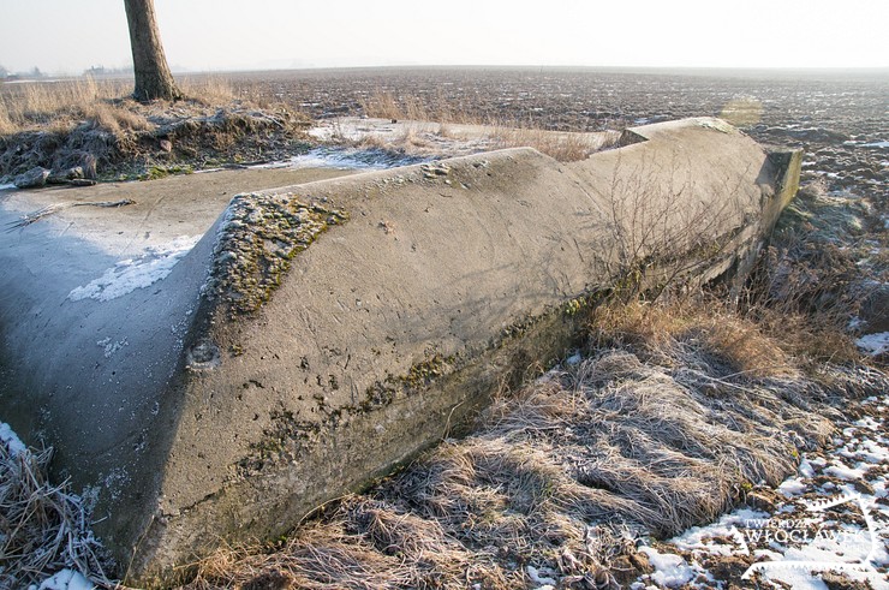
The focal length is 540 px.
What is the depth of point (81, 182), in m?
6.059
